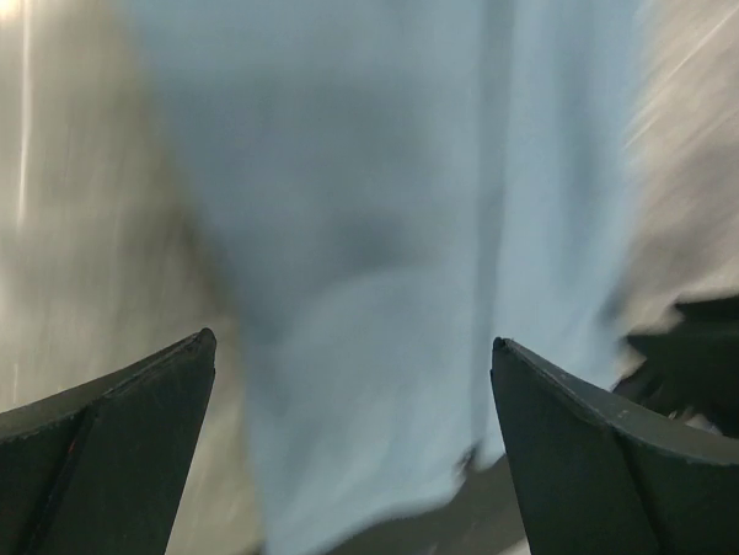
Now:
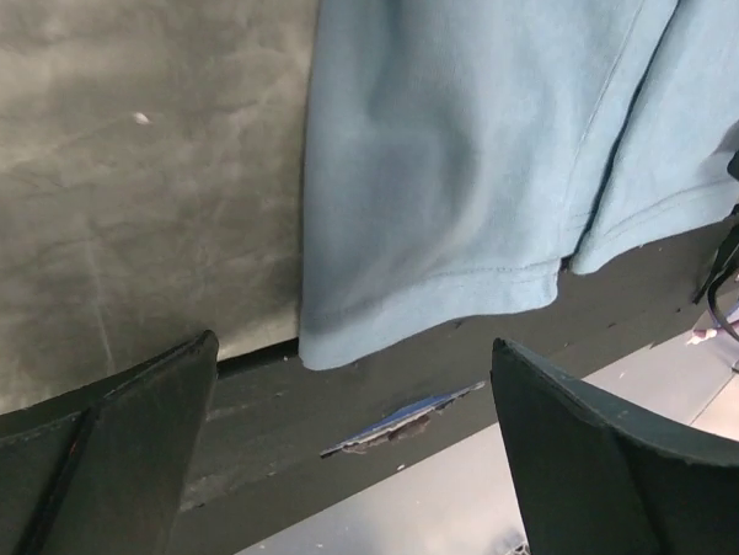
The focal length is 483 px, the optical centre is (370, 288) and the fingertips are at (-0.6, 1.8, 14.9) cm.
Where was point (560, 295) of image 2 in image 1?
[465, 490]
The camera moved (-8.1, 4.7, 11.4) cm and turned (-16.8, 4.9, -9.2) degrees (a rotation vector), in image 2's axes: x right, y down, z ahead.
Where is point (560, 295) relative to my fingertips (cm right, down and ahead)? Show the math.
Match in image 1: (465, 490)
Lens distortion: small
Without the rotation = (465, 490) rotated by (16.8, -4.9, 9.2) degrees = (397, 345)
Parallax in x = 397 − 560 = -163 px
Pixels from centre = 397 − 370 = 27 px
Depth = (focal length × move right − pixels from centre × move ahead) ÷ parallax = (483 × (-8.1) − 27 × 11.4) ÷ (-163) = (-3912.3 − 307.8) ÷ (-163) = -4220.1 ÷ (-163) = 25.9 cm
Right of the camera = (x − centre x) × depth ÷ focal length = (560 − 370) × 25.9 ÷ 483 = 10.2 cm
Down from the camera = (y − centre y) × depth ÷ focal length = (295 − 288) × 25.9 ÷ 483 = 0.4 cm
Offset = (right, down, depth) − fingertips = (10.2, 0.4, 25.9) − (-0.6, 1.8, 14.9) = (10.8, -1.4, 11.0) cm
Would the fingertips close on that exact spot? no
